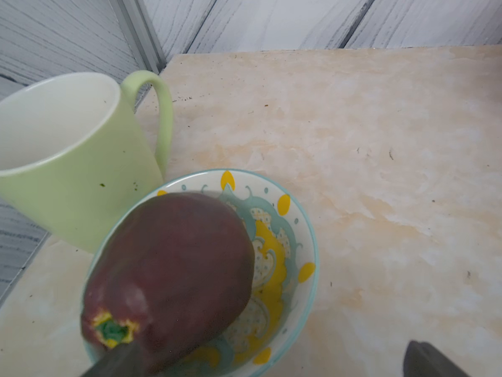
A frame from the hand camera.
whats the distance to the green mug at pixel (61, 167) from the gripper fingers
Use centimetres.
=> 10.9 cm, roughly.
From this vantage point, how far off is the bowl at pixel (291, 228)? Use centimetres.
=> Looks like 15.4 cm.
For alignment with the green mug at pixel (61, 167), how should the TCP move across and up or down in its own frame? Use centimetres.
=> Move 8.8 cm left and 3.7 cm up.
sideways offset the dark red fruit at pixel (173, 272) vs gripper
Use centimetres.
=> Close to 3.3 cm left.
